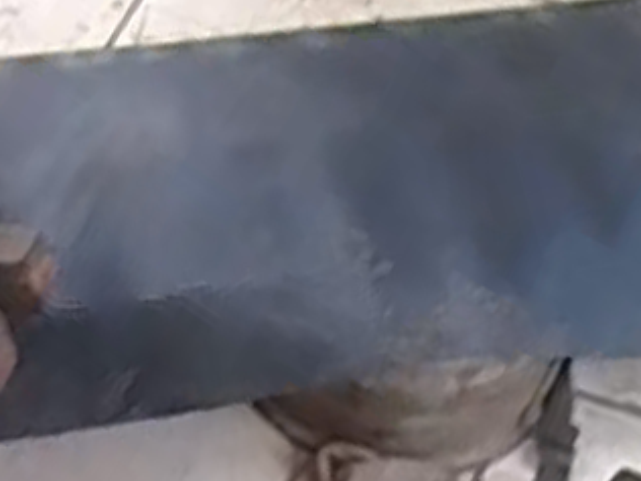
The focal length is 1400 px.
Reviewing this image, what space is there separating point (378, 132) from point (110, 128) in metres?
0.178

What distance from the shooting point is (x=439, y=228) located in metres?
0.895

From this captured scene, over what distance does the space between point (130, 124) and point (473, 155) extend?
228 mm

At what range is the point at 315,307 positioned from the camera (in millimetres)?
867

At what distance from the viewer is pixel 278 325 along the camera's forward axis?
86.2 cm

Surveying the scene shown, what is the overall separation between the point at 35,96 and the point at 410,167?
0.885ft

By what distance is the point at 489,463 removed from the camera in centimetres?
93.3

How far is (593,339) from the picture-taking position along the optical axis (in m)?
0.904

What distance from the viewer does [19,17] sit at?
3.825ft

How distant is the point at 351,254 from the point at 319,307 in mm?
39

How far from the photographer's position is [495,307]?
865 millimetres

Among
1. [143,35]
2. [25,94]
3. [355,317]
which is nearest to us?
[355,317]

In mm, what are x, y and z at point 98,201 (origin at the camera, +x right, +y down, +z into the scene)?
(-143, -25, 897)

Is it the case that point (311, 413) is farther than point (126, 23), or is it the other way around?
point (126, 23)

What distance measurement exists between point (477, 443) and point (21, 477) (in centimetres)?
30.1

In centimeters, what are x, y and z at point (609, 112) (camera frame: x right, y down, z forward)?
(19.6, -8.7, 98.0)

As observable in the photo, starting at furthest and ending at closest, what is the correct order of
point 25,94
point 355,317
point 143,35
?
point 143,35, point 25,94, point 355,317

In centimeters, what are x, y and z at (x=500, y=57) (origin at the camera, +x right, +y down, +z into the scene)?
(12.6, -12.9, 101.0)

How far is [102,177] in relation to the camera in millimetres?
906

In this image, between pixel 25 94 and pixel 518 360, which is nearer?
pixel 518 360

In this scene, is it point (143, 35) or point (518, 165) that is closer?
point (518, 165)

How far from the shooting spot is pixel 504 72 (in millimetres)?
995

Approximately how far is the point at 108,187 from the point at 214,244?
8.8 cm
